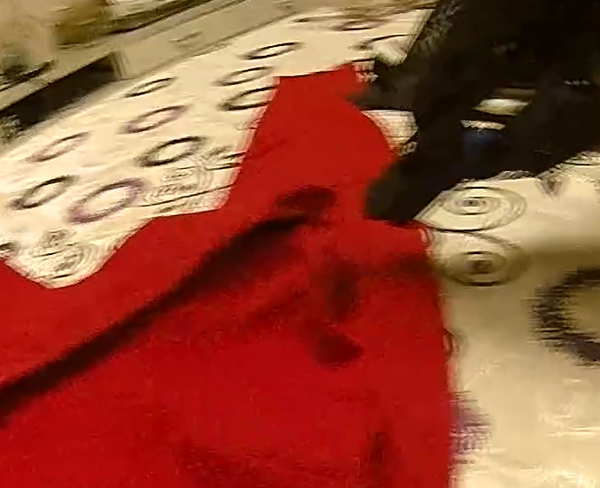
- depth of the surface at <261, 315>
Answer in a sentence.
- That's 27.3 cm.
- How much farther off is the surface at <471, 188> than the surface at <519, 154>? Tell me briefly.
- 9.6 cm farther.
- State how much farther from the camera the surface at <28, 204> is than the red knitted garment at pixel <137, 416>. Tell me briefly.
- Approximately 29.0 cm.
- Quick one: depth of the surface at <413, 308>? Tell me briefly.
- Roughly 27.0 cm from the viewpoint.
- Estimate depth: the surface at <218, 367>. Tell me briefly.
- Approximately 25.5 cm.
